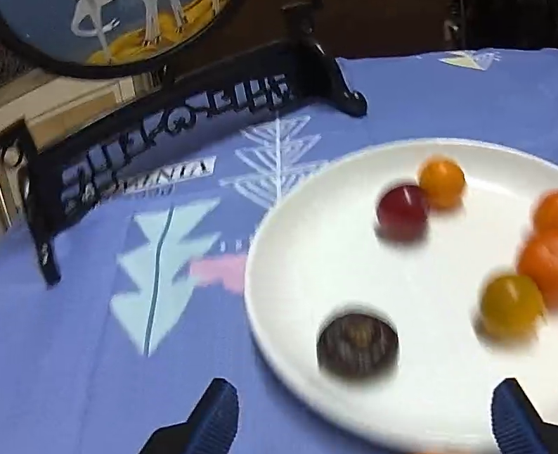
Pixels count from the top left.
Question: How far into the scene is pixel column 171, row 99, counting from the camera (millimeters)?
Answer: 438

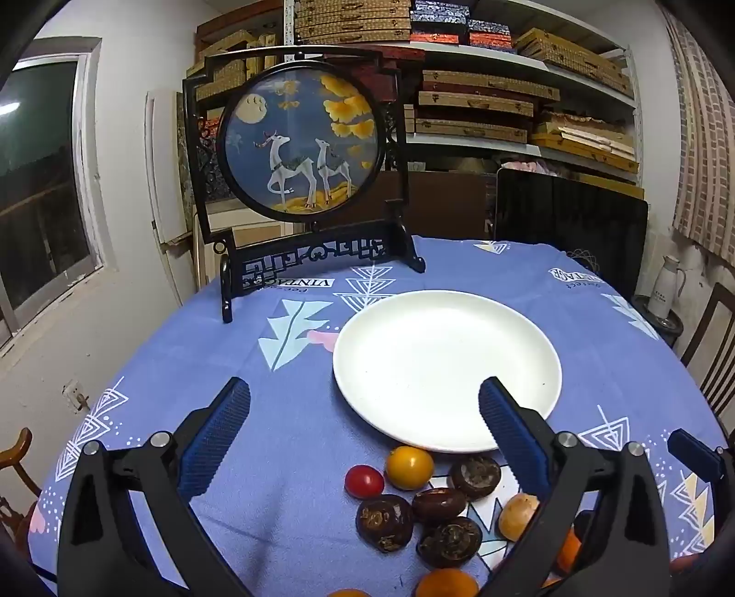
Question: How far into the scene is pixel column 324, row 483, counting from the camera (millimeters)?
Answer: 198

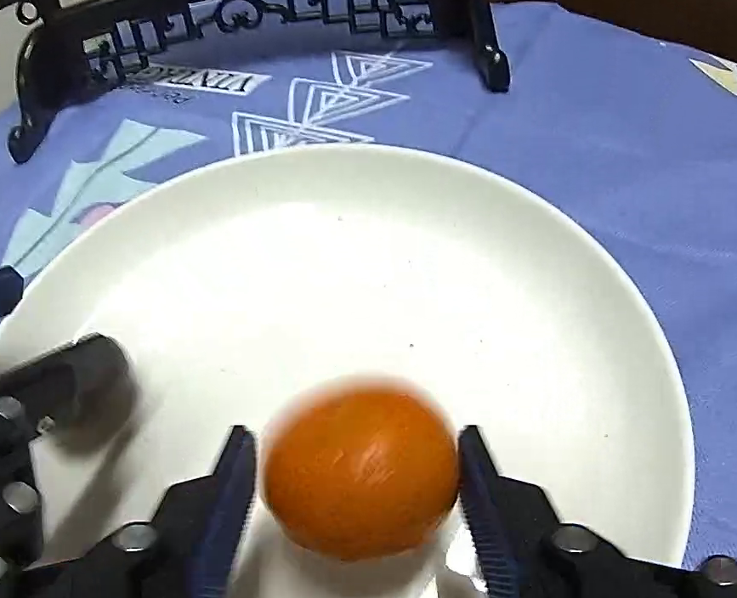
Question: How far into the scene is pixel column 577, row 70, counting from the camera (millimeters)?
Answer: 359

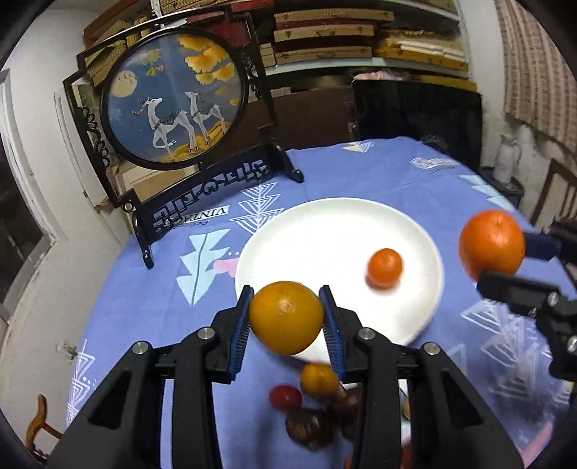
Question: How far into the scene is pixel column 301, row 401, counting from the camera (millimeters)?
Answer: 158

